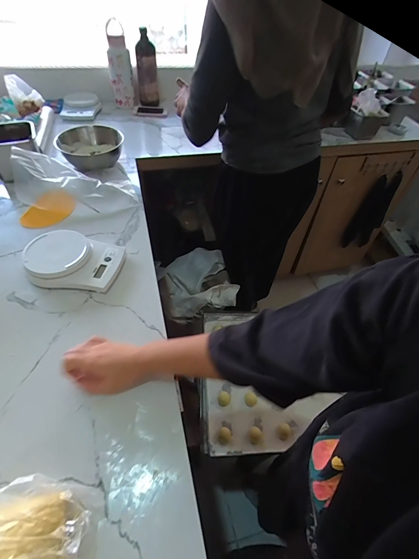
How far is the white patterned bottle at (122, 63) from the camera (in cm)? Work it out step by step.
Opposite edges: (114, 17), (125, 108)
Actual size ≈ 34.8 cm
Size in the image = sqrt((125 - 114)^2 + (108 - 17)^2) = 92 px
Focal length ≈ 290 px
Distance from the camera = focal length * actual size / size in the image = 290 * 34.8 / 92 = 109.7 cm
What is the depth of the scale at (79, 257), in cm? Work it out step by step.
Opposite edges: (21, 254), (124, 261)
Actual size ≈ 21.0 cm
Size in the image = sqrt((124 - 21)^2 + (261 - 254)^2) = 103 px
Distance from the camera = focal length * actual size / size in the image = 290 * 21.0 / 103 = 59.1 cm
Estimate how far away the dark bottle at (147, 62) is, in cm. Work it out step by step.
Opposite edges: (143, 27), (150, 106)
Actual size ≈ 30.8 cm
Size in the image = sqrt((150 - 143)^2 + (106 - 27)^2) = 79 px
Distance from the camera = focal length * actual size / size in the image = 290 * 30.8 / 79 = 113.1 cm
